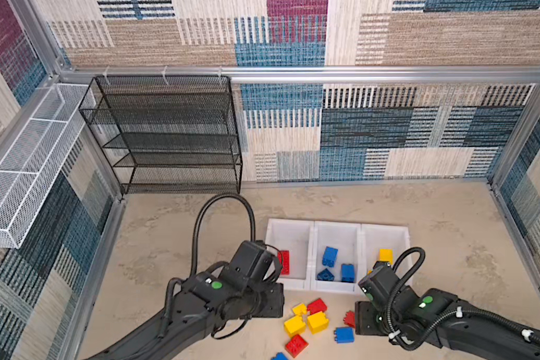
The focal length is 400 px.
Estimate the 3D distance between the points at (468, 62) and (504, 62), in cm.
8.9
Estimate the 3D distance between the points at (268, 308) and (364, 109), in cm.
62.6
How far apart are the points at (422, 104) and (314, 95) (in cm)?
29.6
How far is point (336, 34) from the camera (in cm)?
90.4
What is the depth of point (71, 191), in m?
1.020
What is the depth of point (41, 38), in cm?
86.7
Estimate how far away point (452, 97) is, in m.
1.046
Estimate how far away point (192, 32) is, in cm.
89.1
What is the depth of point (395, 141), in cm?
116.3
